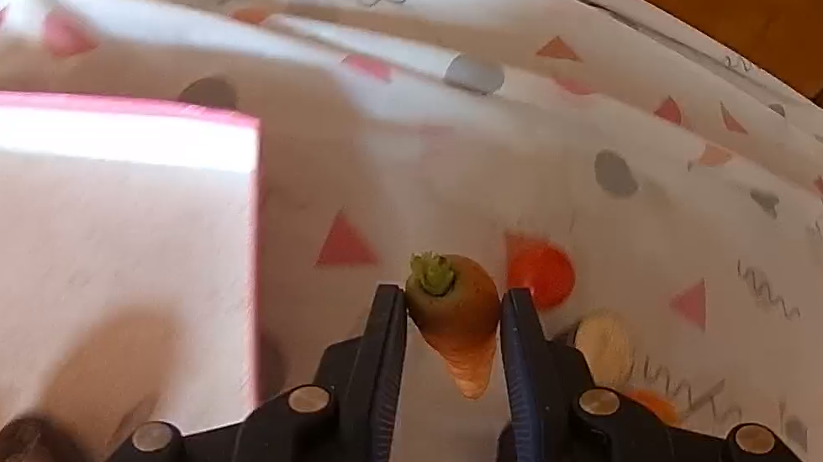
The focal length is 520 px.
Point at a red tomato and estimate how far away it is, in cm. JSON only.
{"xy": [540, 265], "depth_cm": 21.2}
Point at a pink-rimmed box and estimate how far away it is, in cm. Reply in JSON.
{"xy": [55, 254], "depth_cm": 15.1}
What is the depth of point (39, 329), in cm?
13.4
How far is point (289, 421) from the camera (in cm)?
7.3
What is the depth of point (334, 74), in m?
0.238
